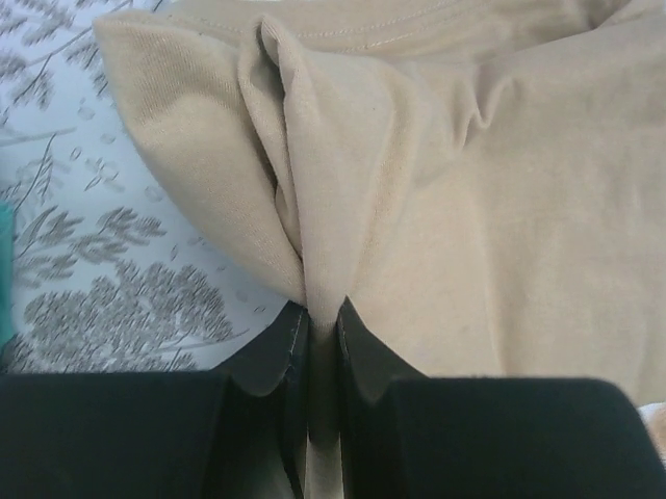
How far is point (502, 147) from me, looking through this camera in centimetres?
18.3 cm.
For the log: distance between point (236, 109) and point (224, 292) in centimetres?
12.3 cm.
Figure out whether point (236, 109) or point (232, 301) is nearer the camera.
Point (236, 109).
